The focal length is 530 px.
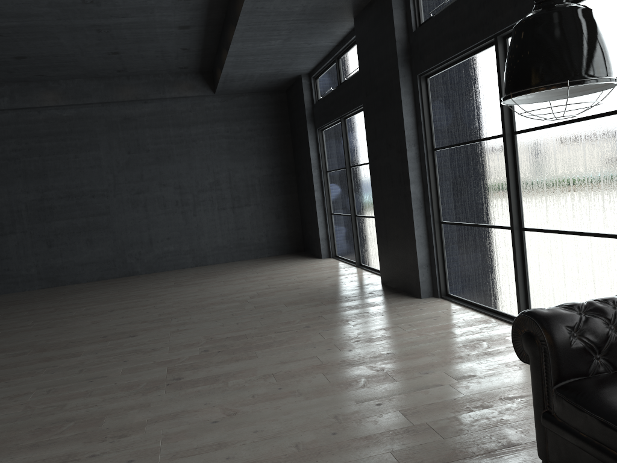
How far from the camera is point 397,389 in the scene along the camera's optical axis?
3836mm

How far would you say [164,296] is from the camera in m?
8.76

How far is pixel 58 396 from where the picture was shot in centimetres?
450

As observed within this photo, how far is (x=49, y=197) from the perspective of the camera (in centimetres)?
1141

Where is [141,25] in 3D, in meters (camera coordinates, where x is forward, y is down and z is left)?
(8.39, -3.15, 2.62)

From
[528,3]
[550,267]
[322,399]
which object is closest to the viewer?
[322,399]

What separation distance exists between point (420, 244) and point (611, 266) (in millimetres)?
2751

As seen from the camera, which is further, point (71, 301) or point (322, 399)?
point (71, 301)

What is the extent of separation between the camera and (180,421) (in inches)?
146

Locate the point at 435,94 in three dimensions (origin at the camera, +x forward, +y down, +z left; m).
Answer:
(6.12, -1.50, -1.46)

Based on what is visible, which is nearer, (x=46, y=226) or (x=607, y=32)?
(x=607, y=32)

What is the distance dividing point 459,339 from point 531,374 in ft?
7.31

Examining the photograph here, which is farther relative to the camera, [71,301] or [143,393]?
[71,301]

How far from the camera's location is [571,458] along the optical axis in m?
2.44

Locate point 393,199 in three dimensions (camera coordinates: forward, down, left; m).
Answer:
(7.01, -0.34, -1.12)

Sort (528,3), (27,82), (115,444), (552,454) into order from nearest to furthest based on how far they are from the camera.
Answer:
1. (552,454)
2. (115,444)
3. (528,3)
4. (27,82)

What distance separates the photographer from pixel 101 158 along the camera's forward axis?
11620 millimetres

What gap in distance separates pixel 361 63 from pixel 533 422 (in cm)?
560

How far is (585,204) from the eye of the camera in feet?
13.4

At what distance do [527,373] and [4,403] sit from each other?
4219 mm

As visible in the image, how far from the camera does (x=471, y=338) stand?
4806 mm

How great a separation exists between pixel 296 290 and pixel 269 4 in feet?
13.1

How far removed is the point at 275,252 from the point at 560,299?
28.3ft
